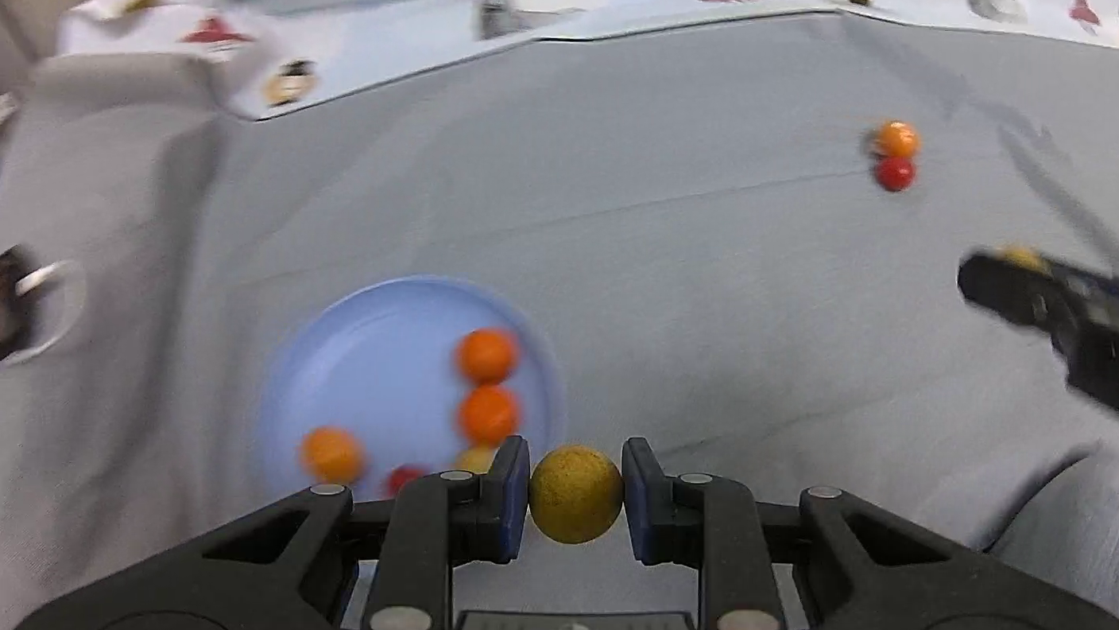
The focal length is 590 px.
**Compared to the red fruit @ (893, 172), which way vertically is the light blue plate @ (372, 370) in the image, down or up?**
down

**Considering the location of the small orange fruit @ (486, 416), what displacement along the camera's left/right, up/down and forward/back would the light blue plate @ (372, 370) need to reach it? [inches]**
3.2 right, 0.8 down, 1.5 back

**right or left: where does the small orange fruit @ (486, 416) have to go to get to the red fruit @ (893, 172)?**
right

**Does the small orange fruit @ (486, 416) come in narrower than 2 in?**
yes

